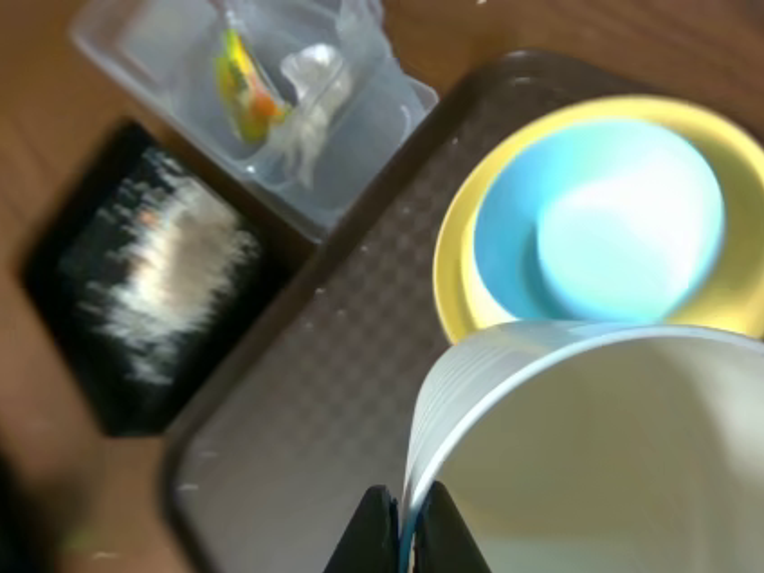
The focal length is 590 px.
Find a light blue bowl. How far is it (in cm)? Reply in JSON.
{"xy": [602, 208], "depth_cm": 32.6}
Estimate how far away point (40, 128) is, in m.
0.691
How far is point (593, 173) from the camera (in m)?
0.319
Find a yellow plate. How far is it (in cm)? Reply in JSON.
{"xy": [737, 303], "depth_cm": 28.6}
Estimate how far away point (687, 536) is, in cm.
13.0
